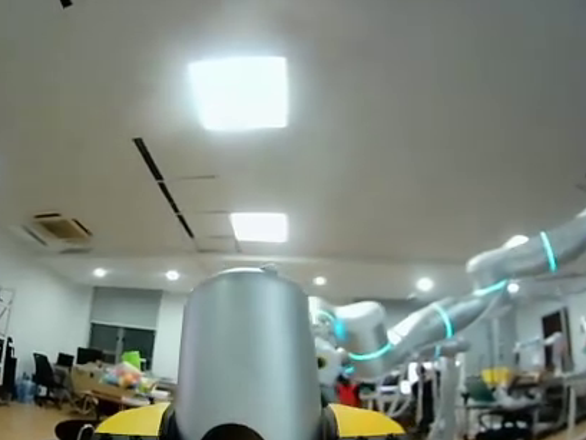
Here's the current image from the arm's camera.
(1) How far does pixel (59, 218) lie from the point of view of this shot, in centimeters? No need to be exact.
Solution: 301
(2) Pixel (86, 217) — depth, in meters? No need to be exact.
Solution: 3.05
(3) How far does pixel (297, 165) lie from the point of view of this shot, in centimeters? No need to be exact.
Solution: 255
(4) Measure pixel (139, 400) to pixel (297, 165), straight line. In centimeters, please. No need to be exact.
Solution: 214
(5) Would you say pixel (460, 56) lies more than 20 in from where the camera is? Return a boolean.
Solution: true
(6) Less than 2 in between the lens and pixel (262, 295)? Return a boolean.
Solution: false
